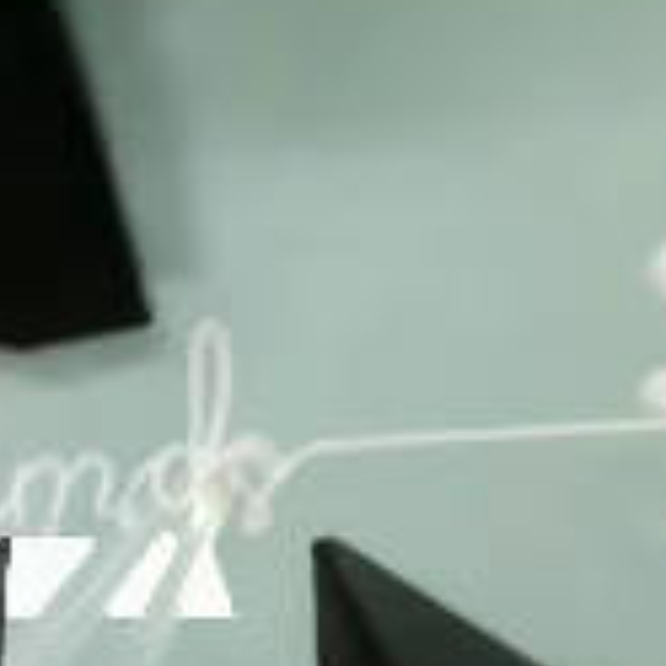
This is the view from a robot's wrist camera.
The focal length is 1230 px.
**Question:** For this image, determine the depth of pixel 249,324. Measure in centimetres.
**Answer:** Estimated at 23.1 cm.

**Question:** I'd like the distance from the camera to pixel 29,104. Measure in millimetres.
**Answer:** 223 mm or so.

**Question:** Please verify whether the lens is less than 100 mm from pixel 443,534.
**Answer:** No

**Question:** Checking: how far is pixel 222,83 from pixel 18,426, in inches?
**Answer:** 3.7 in or so.

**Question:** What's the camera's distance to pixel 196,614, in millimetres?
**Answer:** Roughly 271 mm.

